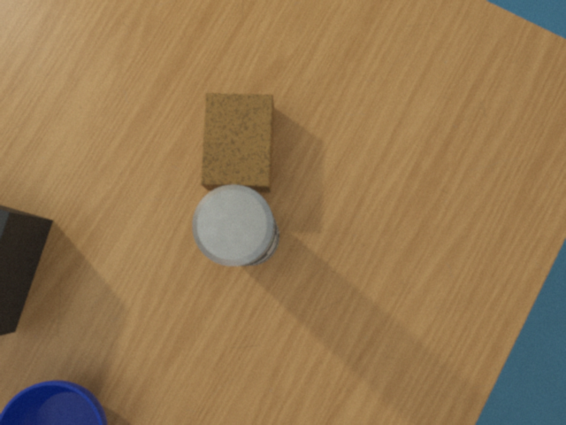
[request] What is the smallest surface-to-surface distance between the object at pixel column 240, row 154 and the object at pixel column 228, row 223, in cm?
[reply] 1.5
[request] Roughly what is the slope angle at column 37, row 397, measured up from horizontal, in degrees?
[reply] 53
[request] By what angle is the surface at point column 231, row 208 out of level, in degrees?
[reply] 0
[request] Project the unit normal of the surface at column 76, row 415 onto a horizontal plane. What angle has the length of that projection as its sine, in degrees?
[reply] 0
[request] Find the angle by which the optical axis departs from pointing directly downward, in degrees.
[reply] 7
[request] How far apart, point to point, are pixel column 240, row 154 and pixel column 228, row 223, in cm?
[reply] 12.1
